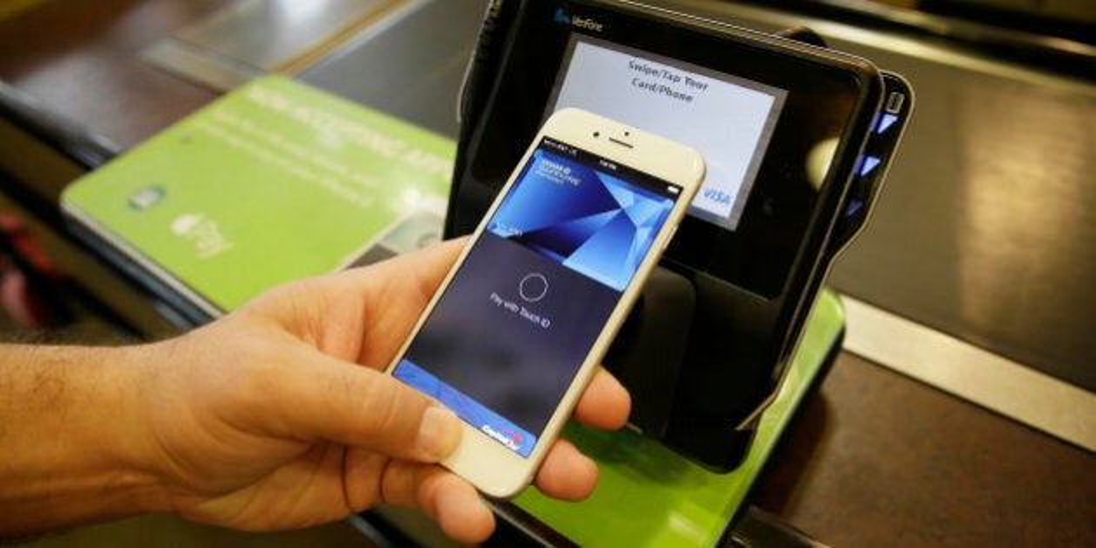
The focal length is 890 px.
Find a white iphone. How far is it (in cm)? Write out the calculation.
Pixel: (545, 287)
Opposite edges: (447, 465), (632, 127)
Span in the image = sqrt((632 - 447)**2 + (465 - 127)**2) = 385 px
True span ~ 12.7 cm
Distance from the camera = focal length * true span / span in the image = 890 * 12.7 / 385 = 29.4 cm
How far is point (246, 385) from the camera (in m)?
0.268
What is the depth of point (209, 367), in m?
0.280
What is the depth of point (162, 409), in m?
0.290
